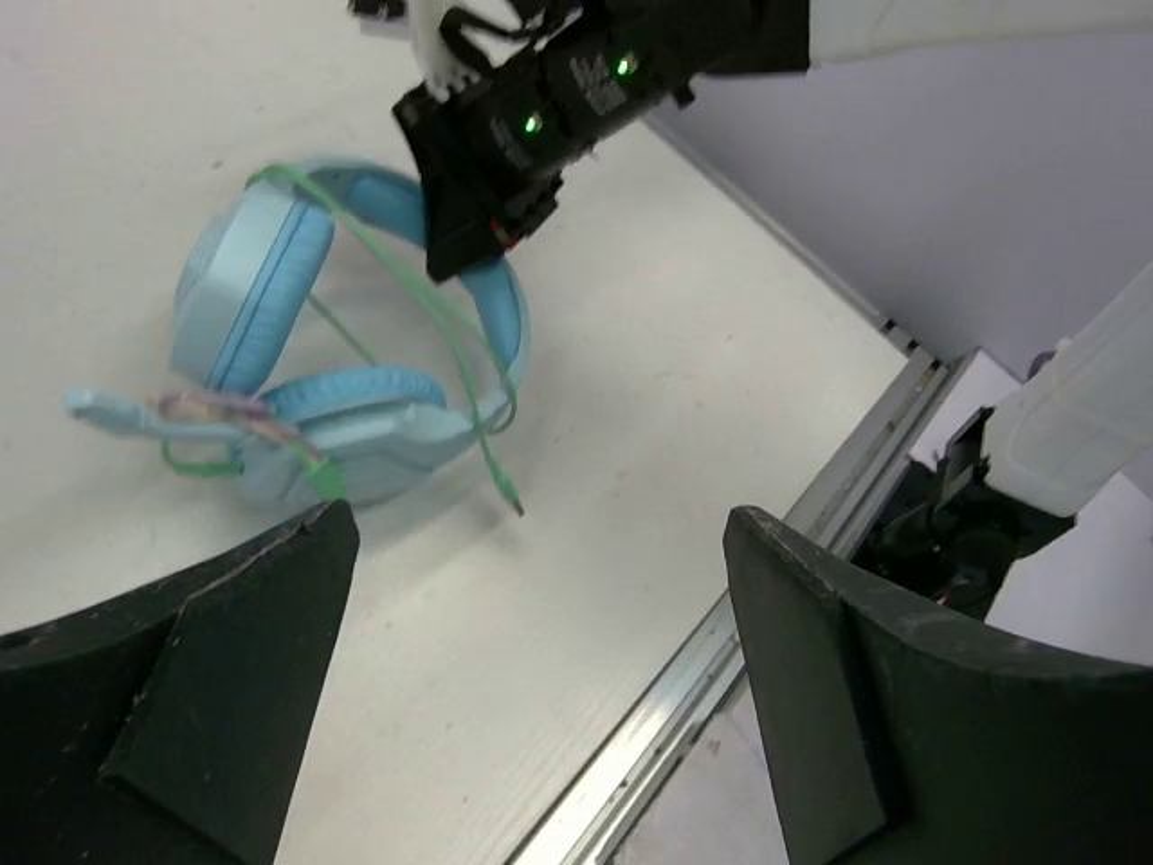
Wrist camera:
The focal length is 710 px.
- Which side edge of the frame is the headphones farthest from: left or right?
- Right
- Sweeping your eyes across from the right edge, would the padded blue ear cup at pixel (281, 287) be seen after or before the midpoint?
- After
- Scanning the photo from top to bottom, do you reach the padded blue ear cup before the headphones?
- Yes
